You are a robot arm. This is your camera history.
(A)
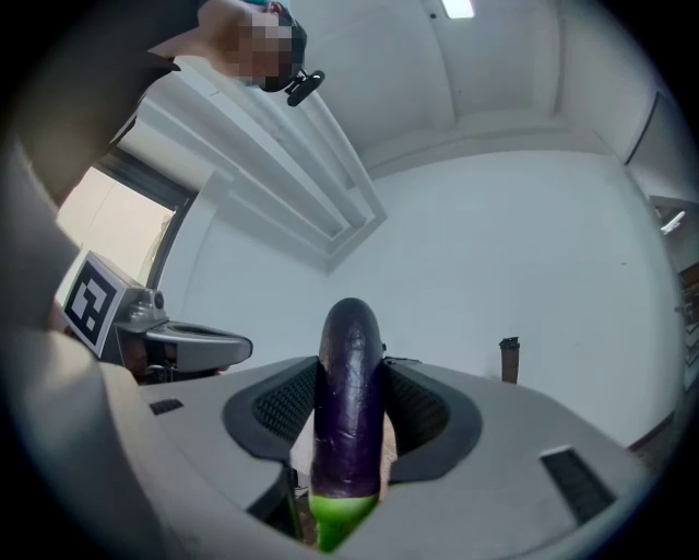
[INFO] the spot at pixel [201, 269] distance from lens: 24 inches
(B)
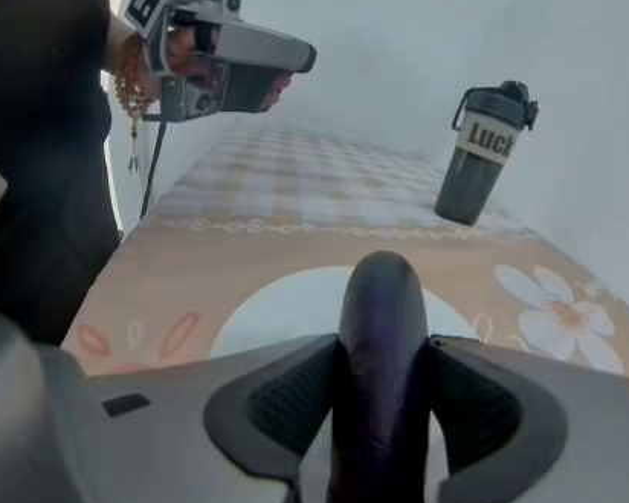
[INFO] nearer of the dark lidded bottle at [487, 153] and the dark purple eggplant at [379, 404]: the dark purple eggplant
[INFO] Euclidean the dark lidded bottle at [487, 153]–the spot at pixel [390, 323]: 11 inches
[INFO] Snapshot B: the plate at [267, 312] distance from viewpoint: 6 inches
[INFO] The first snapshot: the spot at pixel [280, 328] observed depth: 35 inches
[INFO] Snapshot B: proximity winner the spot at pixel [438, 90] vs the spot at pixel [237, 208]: the spot at pixel [237, 208]
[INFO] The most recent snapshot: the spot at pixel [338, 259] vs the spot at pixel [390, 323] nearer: the spot at pixel [390, 323]
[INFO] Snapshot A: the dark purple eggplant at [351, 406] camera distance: 3 inches
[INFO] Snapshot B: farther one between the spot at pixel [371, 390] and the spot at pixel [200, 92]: the spot at pixel [200, 92]
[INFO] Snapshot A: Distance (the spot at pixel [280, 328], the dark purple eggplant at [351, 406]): 37 inches
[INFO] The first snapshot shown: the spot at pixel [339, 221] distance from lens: 40 inches
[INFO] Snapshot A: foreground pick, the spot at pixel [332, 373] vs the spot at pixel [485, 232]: the spot at pixel [332, 373]
